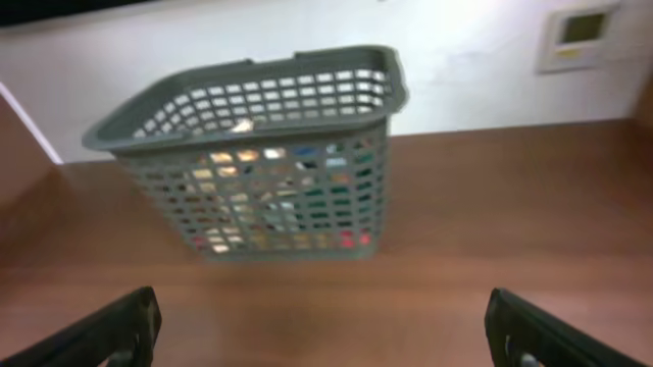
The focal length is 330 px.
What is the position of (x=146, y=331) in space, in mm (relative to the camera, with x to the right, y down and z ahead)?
(-48, 40, 88)

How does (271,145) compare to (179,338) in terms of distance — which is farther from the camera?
(179,338)

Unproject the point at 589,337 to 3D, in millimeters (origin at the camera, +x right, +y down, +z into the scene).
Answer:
(53, 31, 65)

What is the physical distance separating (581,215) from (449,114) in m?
0.372

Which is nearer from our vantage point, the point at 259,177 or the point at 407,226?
the point at 259,177

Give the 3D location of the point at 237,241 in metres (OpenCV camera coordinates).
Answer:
(-0.143, 0.096, 0.547)

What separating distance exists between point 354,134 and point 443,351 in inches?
11.68

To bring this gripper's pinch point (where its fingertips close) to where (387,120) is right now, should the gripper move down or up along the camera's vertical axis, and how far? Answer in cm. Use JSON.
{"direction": "up", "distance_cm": 10.6}

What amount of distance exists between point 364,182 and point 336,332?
0.697 feet

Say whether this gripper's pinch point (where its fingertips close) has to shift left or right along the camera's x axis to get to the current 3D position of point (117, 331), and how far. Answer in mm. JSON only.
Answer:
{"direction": "left", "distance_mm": 47}

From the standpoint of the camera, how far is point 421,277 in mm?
510

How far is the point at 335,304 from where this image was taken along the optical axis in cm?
49.7

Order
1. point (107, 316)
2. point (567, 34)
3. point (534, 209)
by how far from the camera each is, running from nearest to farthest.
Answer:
point (107, 316), point (534, 209), point (567, 34)

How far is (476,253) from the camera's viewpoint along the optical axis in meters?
0.532

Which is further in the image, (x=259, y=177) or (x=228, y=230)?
(x=228, y=230)

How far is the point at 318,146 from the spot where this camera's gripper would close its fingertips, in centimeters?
30.3

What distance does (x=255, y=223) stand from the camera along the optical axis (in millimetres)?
507

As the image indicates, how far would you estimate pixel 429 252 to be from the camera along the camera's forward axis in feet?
1.799

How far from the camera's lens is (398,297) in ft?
1.608

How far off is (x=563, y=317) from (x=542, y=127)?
0.532m

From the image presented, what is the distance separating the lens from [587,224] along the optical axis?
1.785 ft

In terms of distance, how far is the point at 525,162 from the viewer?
27.62 inches

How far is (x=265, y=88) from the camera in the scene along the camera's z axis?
26.15 inches

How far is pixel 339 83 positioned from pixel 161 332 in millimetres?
512

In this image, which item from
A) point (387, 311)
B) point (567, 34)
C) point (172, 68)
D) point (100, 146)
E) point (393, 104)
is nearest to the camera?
point (393, 104)

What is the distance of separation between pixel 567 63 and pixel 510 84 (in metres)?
0.115

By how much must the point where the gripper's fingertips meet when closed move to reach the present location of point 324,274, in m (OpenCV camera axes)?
(0.002, 0.116, 0.449)
